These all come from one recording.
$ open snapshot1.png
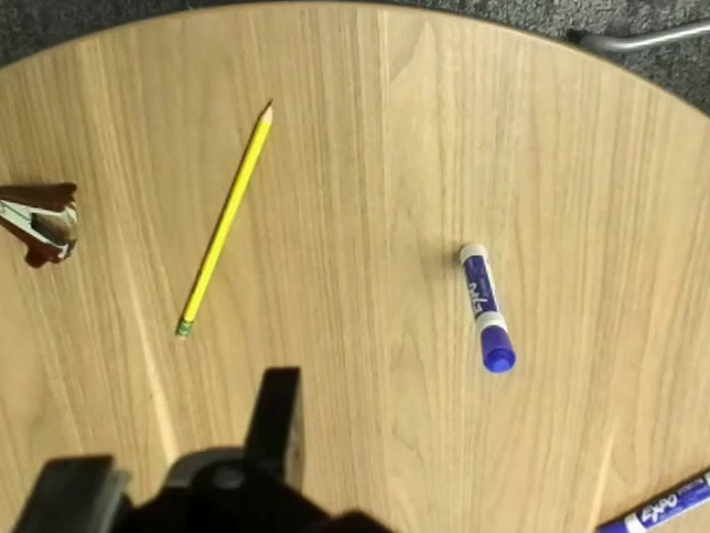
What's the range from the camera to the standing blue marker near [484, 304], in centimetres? 49.2 centimeters
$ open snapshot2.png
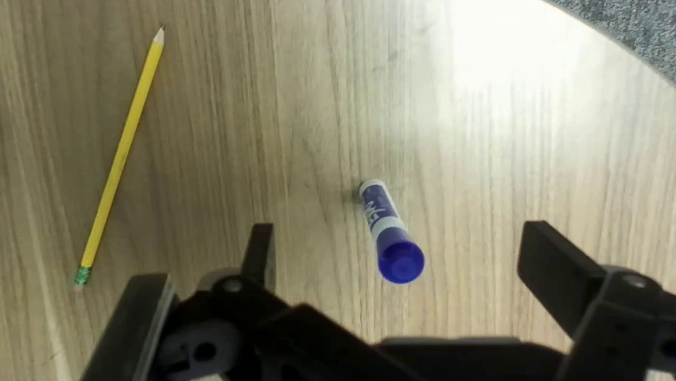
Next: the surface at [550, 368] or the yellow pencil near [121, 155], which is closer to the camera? the surface at [550, 368]
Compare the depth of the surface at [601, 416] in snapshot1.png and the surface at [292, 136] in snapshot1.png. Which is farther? the surface at [601, 416] in snapshot1.png
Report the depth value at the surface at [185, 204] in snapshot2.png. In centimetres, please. 30.6 centimeters
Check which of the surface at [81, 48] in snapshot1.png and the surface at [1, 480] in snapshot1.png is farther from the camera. the surface at [1, 480] in snapshot1.png
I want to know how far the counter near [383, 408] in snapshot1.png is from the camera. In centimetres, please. 61.7 centimeters
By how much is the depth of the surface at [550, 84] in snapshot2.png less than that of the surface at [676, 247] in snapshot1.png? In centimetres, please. 25.1 centimeters
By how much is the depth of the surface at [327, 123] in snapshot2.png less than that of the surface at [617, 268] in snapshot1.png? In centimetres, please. 25.5 centimeters
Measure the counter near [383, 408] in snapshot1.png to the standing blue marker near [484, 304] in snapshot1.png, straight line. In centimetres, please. 16.3 centimeters
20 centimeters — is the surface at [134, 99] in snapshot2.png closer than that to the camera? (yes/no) no
